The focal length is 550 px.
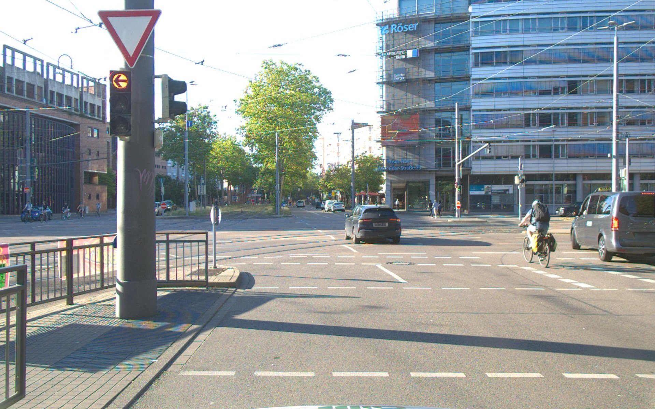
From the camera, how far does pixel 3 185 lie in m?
63.6

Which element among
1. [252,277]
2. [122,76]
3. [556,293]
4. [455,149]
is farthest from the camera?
[455,149]

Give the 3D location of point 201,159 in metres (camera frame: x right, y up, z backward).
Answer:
(-19.07, 5.74, -80.00)

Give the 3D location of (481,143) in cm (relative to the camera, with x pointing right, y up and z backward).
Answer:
(1630, 605, -6034)

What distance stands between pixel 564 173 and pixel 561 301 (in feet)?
185

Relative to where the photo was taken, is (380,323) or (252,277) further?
(252,277)

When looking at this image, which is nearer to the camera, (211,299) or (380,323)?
(380,323)

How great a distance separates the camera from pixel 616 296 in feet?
30.7

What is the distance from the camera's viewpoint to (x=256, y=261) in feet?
47.7

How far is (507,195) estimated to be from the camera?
203ft

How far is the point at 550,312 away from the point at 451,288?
7.80ft

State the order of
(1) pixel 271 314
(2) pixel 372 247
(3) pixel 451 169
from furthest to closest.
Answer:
(3) pixel 451 169 > (2) pixel 372 247 > (1) pixel 271 314

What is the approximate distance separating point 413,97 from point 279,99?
17652 mm

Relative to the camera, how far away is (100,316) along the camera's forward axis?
24.4 ft

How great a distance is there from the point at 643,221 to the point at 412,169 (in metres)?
48.7

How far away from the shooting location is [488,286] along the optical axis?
10.3m

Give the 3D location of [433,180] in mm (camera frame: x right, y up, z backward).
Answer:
(11514, 2270, -62918)

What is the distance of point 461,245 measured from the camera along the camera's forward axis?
19521 mm

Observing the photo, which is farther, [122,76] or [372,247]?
[372,247]

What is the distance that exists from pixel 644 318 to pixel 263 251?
1231 cm

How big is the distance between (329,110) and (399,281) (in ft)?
210

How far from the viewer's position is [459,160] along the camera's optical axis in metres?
58.6

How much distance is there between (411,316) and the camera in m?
7.61
